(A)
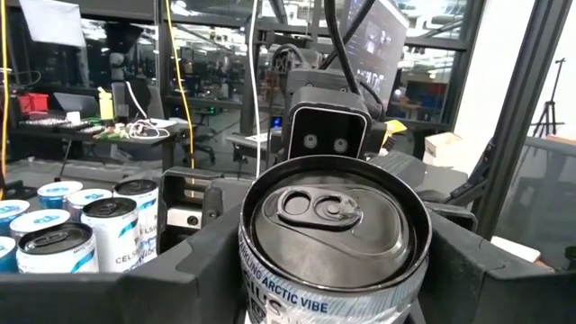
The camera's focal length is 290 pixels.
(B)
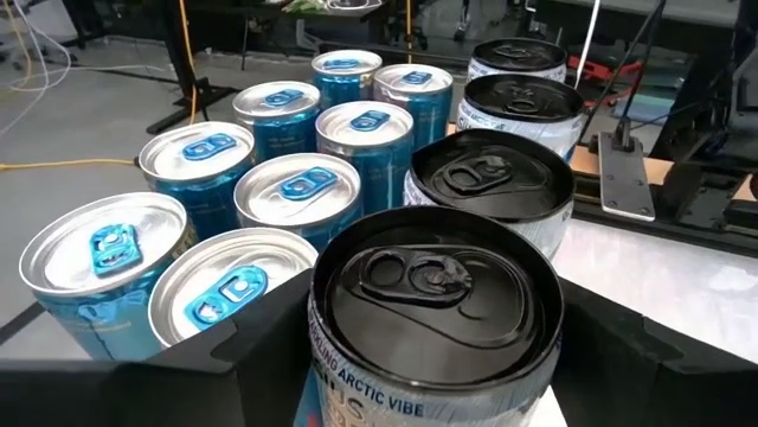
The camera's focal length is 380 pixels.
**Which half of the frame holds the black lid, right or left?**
Right.

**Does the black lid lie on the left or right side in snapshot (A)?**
Left.

